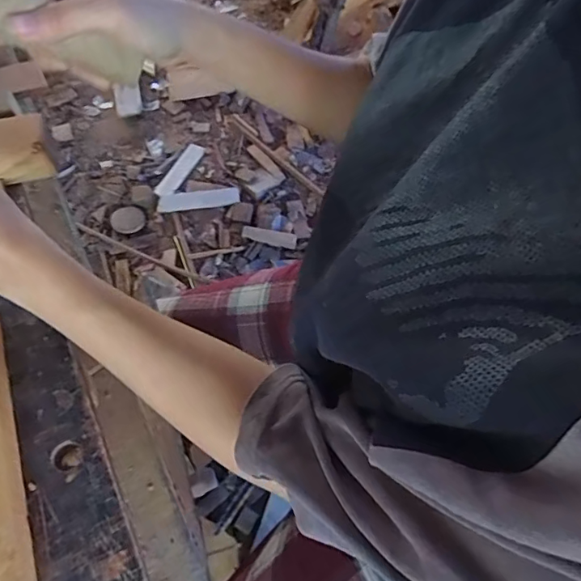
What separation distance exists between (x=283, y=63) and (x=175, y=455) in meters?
0.364

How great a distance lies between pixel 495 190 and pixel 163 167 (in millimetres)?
1275

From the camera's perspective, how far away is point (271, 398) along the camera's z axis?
299 mm

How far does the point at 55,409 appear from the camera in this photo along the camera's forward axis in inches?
14.20

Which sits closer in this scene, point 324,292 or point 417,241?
point 417,241

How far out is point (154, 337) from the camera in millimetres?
312

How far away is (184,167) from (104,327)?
1.122m

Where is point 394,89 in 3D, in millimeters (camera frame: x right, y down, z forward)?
(58, -113, 275)

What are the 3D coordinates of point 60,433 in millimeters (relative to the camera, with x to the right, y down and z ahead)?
(-166, 103, 354)

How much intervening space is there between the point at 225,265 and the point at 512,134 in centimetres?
106.5

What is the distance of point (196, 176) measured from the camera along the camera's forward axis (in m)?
1.338

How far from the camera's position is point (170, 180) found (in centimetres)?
132.6

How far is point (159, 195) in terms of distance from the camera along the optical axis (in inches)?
51.12

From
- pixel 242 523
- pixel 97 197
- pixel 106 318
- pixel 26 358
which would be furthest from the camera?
pixel 97 197

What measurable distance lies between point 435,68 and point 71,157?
1337 mm

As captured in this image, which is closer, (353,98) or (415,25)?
(415,25)

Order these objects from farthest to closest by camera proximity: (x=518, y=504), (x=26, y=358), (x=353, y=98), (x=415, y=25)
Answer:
(x=353, y=98) > (x=26, y=358) > (x=415, y=25) > (x=518, y=504)

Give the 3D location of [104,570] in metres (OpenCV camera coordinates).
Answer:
(-0.120, 0.181, 0.318)

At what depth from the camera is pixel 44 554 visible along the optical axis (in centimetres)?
31.8

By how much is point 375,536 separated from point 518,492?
94 millimetres

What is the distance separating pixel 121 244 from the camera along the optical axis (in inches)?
49.47

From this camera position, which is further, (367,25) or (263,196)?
(367,25)

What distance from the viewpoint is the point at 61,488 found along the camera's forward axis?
0.339 m
